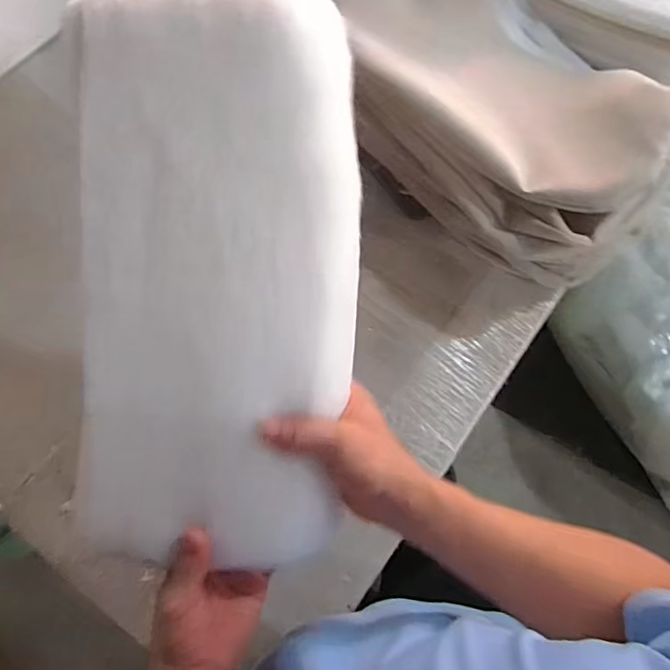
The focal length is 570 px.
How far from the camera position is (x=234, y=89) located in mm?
411

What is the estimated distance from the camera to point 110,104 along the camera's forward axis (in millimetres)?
427

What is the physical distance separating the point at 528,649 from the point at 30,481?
0.647 meters

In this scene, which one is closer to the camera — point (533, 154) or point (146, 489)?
point (146, 489)

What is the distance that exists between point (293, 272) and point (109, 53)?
20.8cm

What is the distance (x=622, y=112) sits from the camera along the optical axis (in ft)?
2.147

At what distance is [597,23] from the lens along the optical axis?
78.0cm

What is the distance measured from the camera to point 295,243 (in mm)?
425

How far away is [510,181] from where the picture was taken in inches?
25.09

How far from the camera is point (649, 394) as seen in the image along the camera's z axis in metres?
1.111

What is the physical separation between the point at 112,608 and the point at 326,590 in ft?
0.860

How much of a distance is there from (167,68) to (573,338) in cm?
111.6

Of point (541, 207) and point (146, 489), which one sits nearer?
point (146, 489)

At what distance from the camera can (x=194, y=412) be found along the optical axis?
0.437 meters

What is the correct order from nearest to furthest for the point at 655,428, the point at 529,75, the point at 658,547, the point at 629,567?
1. the point at 629,567
2. the point at 529,75
3. the point at 655,428
4. the point at 658,547

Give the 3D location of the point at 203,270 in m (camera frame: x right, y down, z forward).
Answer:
(-0.098, -0.048, 0.429)

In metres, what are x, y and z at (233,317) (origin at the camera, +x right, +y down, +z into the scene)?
(-0.076, -0.013, 0.430)

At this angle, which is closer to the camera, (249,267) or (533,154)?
(249,267)

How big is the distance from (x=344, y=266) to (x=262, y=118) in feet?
0.404

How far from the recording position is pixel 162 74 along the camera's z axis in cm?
42.1

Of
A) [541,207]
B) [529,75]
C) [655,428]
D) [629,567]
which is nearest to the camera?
[629,567]

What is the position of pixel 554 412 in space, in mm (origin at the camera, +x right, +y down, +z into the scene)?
(534, 189, 1346)

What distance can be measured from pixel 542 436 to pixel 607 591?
1.036 meters
